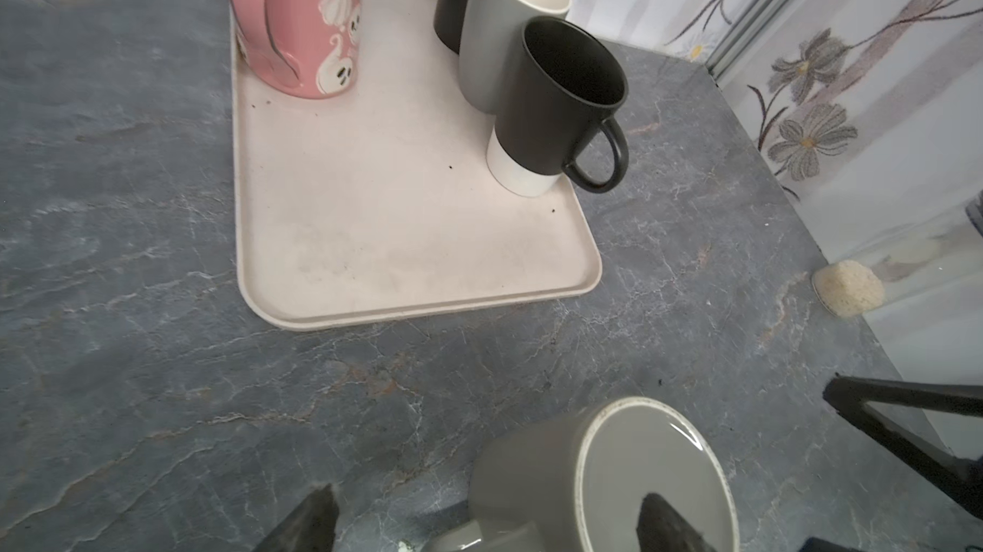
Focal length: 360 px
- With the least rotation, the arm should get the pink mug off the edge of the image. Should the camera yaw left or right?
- Right.
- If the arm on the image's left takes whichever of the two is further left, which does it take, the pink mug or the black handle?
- The pink mug.
